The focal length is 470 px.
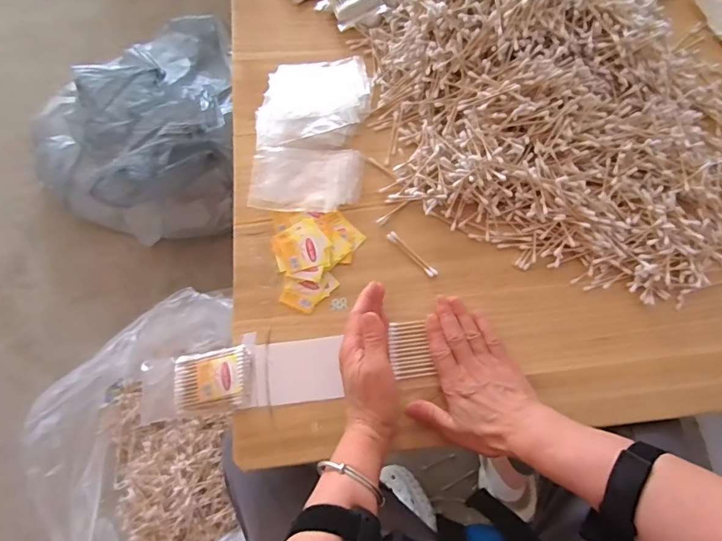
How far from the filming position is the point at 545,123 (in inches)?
19.68

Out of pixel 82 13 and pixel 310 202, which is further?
pixel 82 13

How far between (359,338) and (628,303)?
0.946 ft

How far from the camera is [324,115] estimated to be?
0.542m

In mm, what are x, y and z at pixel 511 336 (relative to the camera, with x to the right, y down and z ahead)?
(158, 69, 477)

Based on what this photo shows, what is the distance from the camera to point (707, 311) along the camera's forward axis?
0.459 m

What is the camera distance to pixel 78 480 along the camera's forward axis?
0.845 meters

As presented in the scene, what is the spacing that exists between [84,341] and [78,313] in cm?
6.4

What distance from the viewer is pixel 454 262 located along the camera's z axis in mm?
507

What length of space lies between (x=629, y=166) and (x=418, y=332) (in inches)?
11.44

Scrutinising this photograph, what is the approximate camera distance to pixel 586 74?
498 mm

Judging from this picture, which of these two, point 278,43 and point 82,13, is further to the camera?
point 82,13

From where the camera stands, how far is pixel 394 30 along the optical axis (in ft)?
1.929

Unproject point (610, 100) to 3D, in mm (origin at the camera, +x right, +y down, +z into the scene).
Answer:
(285, -194, 513)

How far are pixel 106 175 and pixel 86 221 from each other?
240 millimetres

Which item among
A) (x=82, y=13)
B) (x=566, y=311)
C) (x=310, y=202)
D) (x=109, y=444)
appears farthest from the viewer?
(x=82, y=13)

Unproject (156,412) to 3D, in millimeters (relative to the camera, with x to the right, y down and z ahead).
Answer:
(-197, 139, 474)

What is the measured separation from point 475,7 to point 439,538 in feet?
1.828

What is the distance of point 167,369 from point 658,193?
1.799 feet

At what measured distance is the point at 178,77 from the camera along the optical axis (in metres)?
1.054

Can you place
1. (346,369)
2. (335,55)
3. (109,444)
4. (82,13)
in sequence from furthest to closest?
(82,13)
(109,444)
(335,55)
(346,369)

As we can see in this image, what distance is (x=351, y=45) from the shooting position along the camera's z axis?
0.608 metres

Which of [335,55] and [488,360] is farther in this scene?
[335,55]
